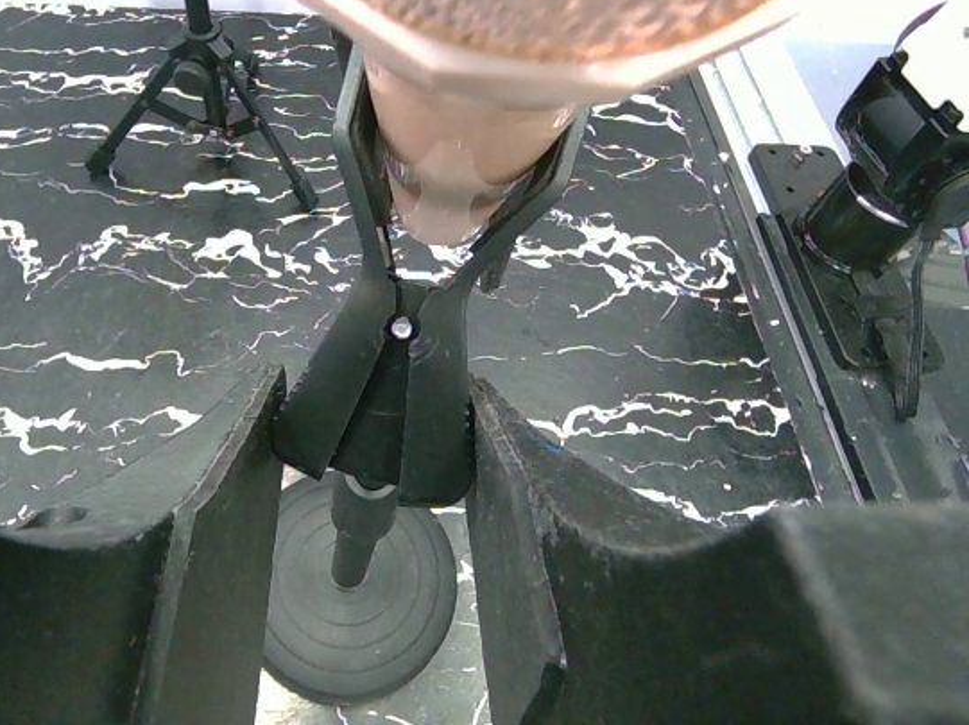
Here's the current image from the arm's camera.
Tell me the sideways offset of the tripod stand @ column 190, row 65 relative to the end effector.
Left: 0.116 m.
